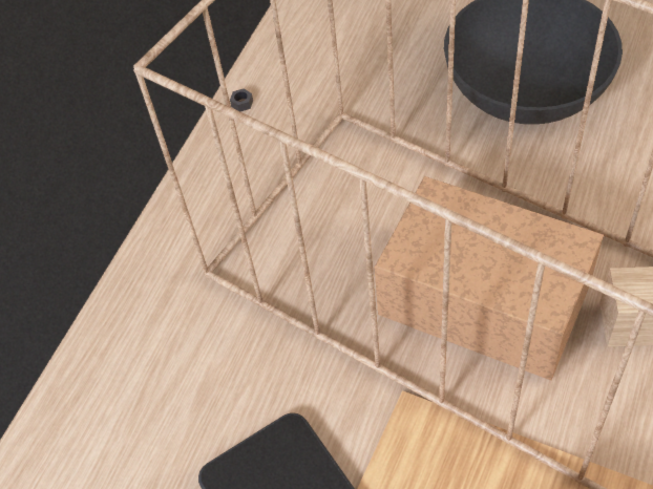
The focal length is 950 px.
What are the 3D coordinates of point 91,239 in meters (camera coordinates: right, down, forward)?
(-0.372, -0.007, 1.512)

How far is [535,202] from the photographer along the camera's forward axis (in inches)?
26.87

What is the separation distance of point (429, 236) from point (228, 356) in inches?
6.23

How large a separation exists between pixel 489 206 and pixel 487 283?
0.06 metres

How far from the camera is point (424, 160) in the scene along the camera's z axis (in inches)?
28.45

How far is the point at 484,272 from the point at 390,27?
7.04 inches

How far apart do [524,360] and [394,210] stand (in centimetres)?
22.7

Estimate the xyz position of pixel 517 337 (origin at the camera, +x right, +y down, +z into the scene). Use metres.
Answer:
(0.117, 0.057, 0.583)

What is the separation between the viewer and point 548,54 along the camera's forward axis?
2.518 ft

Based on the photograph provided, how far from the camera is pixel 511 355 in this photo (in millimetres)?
604

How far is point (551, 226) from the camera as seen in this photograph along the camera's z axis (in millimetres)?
602

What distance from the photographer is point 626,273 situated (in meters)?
0.60

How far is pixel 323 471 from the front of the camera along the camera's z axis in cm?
57.6

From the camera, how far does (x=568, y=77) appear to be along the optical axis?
75.3 cm

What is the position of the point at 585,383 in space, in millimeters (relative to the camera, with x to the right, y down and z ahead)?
(166, 89, 606)

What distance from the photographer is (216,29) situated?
176.8 centimetres
